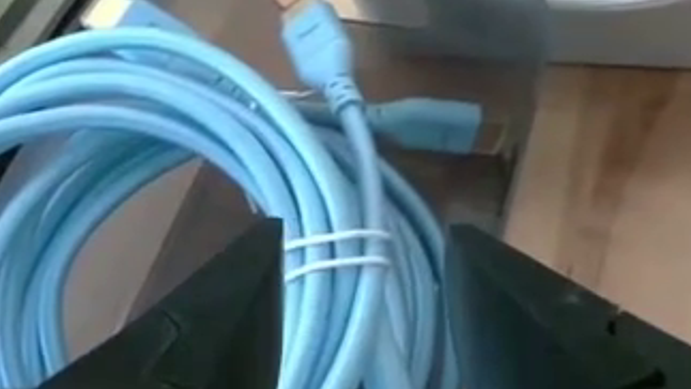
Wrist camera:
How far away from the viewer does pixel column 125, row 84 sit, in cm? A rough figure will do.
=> 19
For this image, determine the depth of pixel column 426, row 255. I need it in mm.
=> 236
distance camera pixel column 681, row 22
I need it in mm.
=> 234
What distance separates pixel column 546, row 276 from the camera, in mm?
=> 87
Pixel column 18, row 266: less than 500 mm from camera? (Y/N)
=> Y
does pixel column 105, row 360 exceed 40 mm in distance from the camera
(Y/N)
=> Y
